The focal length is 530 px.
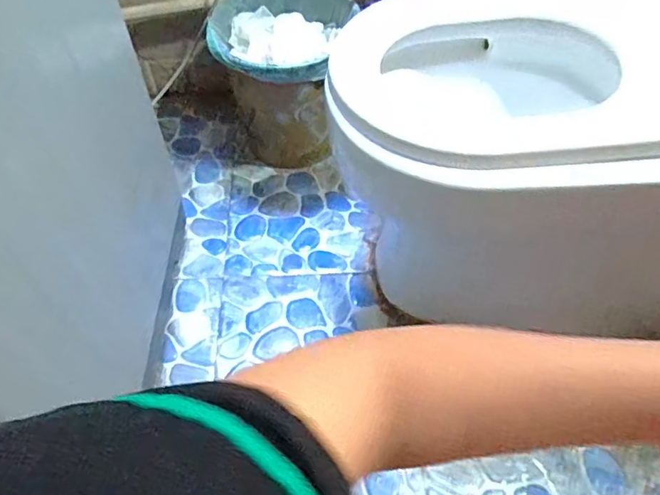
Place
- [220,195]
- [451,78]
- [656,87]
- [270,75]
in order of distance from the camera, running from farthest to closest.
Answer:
[220,195] → [270,75] → [451,78] → [656,87]

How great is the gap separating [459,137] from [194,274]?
0.508 meters

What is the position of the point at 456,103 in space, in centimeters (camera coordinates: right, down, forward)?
(16.3, -18.9, 69.7)

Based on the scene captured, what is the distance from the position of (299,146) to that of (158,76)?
408 mm

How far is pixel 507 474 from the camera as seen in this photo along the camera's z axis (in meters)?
0.734

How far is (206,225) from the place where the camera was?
98.0cm

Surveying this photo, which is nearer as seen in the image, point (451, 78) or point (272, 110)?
point (451, 78)

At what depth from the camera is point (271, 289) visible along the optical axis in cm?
90.4

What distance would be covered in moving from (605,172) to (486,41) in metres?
0.307

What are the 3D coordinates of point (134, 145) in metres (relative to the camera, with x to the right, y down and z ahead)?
(-0.262, -0.136, 0.686)

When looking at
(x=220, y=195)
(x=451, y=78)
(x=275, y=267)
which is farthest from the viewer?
(x=220, y=195)

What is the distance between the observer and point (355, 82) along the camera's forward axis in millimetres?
673

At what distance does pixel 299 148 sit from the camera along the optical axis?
1014mm

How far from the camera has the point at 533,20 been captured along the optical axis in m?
0.710

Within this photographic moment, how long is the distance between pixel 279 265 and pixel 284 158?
0.747 ft

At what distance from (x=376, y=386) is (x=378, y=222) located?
719 millimetres

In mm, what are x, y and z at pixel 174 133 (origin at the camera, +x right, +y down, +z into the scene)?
(-341, -249, 1126)

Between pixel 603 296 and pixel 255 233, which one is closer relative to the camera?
pixel 603 296

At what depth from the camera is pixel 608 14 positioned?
658mm

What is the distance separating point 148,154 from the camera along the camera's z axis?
2.402 feet

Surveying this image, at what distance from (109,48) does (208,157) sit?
18.90 inches

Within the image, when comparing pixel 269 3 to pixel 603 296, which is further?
pixel 269 3

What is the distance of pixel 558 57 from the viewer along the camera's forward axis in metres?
0.728
